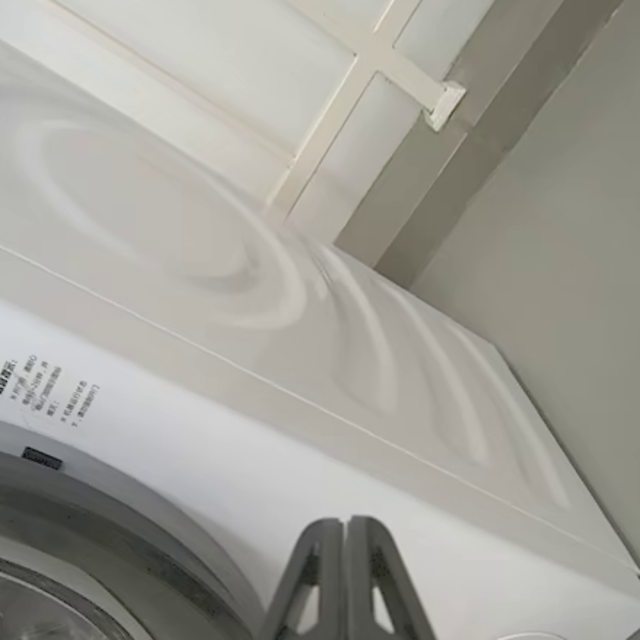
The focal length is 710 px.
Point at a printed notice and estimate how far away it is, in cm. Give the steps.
Location: (40, 382)
Edges: (1, 368), (90, 412)
Apparent size = sqrt((90 - 1)^2 + (412 - 368)^2) = 99 px
Real size: about 5.1 cm
Distance = focal length * real size / apparent size = 710 * 5.1 / 99 = 36.6 cm
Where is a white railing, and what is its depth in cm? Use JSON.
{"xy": [363, 40], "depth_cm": 106.7}
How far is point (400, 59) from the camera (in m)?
1.07
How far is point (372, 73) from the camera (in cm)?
109.7
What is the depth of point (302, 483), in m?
0.43
